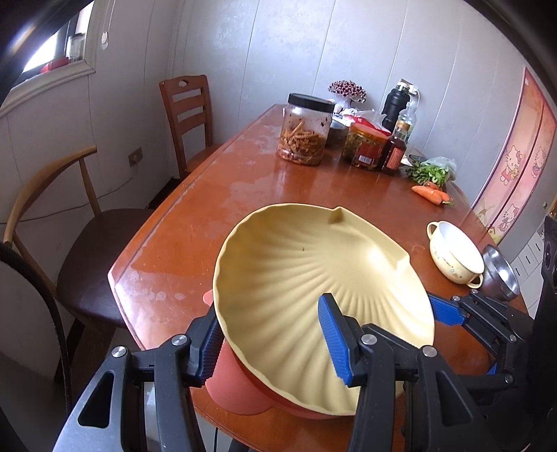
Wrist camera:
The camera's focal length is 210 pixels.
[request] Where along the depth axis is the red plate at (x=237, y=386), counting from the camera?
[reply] 9.9 cm.
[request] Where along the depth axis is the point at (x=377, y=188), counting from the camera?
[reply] 41.0 cm.
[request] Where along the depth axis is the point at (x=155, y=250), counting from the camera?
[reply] 20.7 cm.
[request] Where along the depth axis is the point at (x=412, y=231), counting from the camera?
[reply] 32.1 cm.
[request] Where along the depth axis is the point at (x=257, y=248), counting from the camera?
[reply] 14.4 cm.
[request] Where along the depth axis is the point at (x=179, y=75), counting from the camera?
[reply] 91.0 cm.
